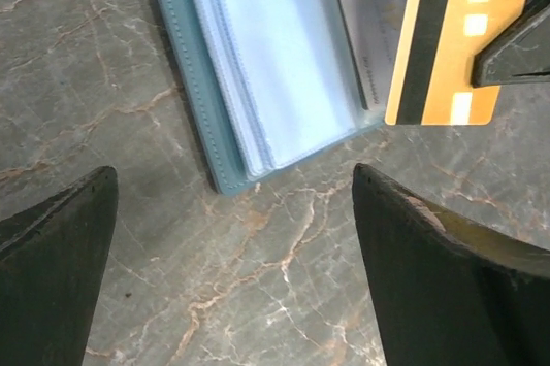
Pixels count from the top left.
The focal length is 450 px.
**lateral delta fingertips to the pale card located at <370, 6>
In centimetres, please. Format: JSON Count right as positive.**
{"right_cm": 7.0}

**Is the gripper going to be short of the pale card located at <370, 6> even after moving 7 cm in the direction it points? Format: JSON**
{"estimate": true}

